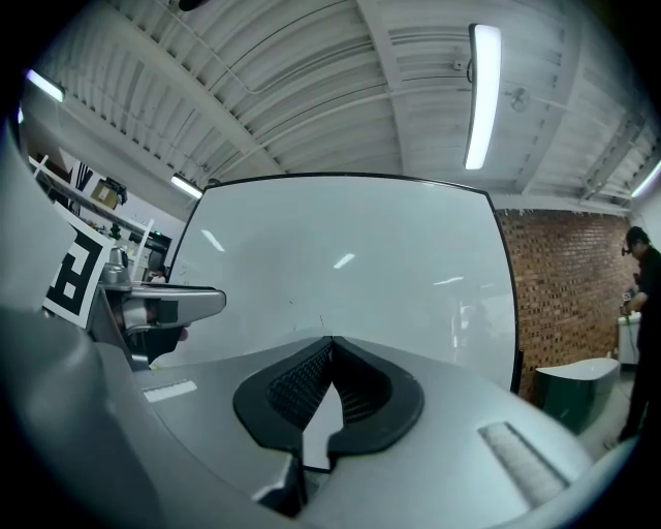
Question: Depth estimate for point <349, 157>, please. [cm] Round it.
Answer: 155 centimeters

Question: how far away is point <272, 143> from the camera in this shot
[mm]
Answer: 1434 millimeters

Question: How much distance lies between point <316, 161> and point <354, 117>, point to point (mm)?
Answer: 676 millimeters

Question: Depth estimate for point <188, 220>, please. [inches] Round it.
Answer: 20 inches

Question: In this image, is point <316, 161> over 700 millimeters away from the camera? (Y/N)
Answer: Y

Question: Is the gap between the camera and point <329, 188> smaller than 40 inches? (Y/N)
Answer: Y

